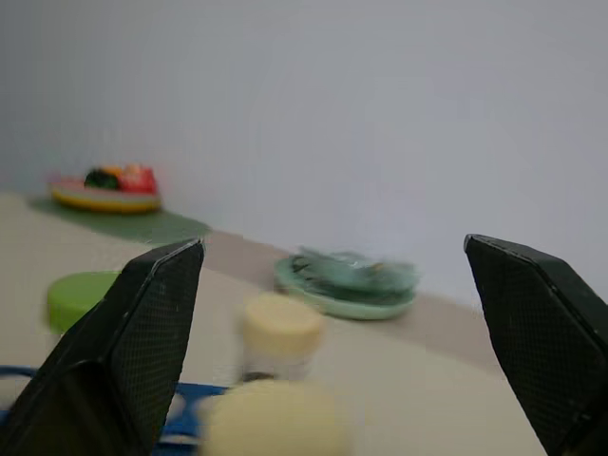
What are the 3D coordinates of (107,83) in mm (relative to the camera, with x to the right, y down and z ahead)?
(-408, -303, 795)

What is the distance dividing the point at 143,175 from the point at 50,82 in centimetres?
34.6

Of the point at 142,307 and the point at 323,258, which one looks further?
the point at 323,258

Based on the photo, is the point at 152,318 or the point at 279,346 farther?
the point at 279,346

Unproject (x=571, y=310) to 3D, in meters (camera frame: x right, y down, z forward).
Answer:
(0.045, 0.014, 0.062)

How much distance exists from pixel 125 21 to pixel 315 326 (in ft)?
2.78

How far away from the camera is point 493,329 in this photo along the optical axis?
8.5 centimetres

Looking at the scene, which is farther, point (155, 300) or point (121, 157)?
point (121, 157)

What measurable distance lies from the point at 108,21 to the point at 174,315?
90.8 centimetres

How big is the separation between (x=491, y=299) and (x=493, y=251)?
0.037 feet

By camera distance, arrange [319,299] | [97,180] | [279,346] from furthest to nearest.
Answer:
1. [97,180]
2. [319,299]
3. [279,346]

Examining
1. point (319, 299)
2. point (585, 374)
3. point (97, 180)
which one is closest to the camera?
point (585, 374)

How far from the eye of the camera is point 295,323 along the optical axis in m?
0.15

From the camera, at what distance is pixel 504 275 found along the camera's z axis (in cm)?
8.1

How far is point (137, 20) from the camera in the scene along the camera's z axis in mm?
759

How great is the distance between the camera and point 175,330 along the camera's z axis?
0.261 ft

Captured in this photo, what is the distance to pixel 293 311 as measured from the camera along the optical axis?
15.7cm

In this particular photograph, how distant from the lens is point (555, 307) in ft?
0.21

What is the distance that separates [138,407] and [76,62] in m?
0.96

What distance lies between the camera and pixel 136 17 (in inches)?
29.89

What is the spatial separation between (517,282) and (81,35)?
0.98 metres

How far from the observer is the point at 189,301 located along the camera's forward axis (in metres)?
0.09

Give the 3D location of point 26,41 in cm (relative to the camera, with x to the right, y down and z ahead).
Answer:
(-63.4, -42.6, 86.4)
